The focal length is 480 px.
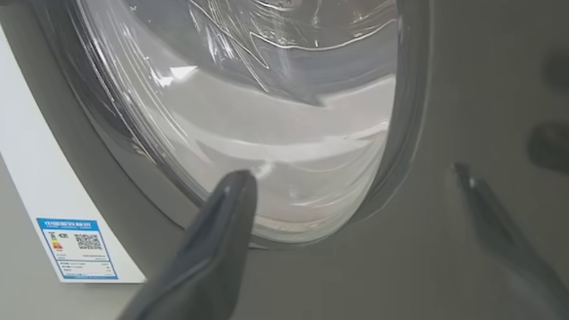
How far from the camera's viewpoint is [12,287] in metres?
0.672

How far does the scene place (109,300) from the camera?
25.55 inches

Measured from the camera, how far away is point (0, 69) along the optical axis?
1.517 feet

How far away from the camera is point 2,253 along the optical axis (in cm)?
71.3

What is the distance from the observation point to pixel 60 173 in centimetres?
53.5

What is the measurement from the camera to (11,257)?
2.321 feet
